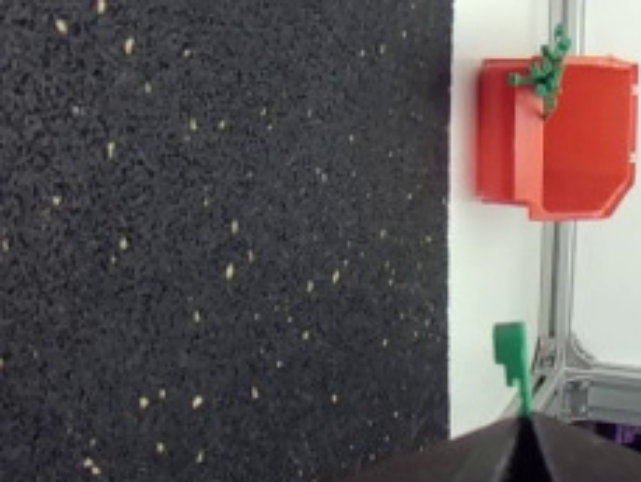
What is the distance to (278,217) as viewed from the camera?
315 millimetres

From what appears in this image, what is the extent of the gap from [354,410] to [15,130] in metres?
0.275

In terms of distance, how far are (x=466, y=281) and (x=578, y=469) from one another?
0.524 meters

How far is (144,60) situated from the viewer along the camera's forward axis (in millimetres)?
233

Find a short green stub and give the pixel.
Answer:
(505, 346)

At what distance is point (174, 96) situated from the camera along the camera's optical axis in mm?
249

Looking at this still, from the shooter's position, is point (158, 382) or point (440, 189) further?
point (440, 189)

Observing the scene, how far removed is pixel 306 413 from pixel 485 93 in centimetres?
33.9

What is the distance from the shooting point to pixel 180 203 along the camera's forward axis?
0.258m

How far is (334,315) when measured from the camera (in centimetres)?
36.7

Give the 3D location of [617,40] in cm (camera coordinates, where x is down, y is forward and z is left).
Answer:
(-27.0, 73.6, -37.4)

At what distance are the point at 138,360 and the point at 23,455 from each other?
0.208 ft

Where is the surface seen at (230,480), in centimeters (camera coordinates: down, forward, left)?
(11.3, 29.4, 4.9)

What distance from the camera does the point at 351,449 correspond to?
1.285 feet

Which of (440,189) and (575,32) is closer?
(440,189)

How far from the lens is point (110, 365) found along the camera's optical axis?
23.2 centimetres

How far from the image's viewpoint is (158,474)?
25.3 cm

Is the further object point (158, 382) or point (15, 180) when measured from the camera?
point (158, 382)
